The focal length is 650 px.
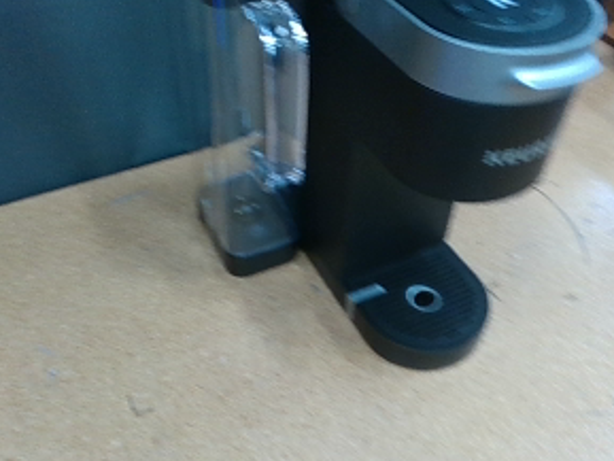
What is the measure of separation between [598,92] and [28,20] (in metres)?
0.706

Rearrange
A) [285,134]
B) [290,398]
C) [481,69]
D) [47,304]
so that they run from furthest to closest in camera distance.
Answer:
[47,304]
[290,398]
[285,134]
[481,69]

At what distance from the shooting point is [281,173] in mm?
504

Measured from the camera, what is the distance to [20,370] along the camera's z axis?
21.75 inches

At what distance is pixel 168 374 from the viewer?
55.1 cm

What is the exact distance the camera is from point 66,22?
63.2 centimetres

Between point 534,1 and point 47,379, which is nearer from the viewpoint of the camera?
point 534,1

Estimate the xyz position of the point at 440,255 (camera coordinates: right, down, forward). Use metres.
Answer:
(0.127, 0.024, 0.615)

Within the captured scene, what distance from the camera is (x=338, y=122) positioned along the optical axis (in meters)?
0.491

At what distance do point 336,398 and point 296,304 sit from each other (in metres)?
0.105

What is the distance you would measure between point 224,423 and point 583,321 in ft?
1.111

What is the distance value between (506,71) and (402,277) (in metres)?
0.278

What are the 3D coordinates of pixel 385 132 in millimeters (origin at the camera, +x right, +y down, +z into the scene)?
(53, -65, 434)

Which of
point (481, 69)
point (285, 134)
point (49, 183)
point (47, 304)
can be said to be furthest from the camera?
point (49, 183)

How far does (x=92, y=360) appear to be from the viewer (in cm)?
56.1

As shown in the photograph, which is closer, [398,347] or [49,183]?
[398,347]

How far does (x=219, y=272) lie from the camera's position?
63.4cm

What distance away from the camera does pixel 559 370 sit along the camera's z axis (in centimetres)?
56.2

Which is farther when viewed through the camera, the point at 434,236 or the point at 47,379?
the point at 434,236

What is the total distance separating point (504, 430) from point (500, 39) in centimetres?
31.7

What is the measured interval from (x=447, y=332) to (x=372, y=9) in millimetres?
280

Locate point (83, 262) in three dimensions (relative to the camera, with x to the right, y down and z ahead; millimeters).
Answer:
(-218, 31, 642)

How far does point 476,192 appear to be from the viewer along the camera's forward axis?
16.27 inches
